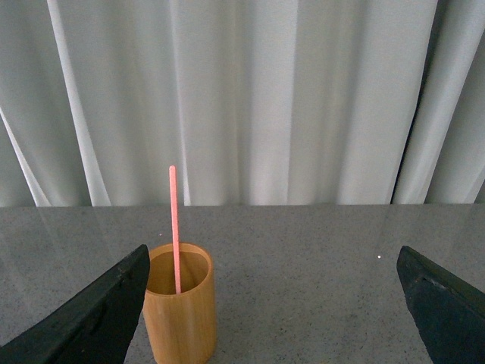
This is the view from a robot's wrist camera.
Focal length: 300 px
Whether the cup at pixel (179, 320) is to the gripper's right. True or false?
False
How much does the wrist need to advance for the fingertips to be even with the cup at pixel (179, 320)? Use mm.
115mm
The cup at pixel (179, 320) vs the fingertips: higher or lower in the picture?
Lower
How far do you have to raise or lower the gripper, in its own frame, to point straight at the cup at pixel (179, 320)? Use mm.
Down: 194mm
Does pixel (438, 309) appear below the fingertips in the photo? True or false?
True
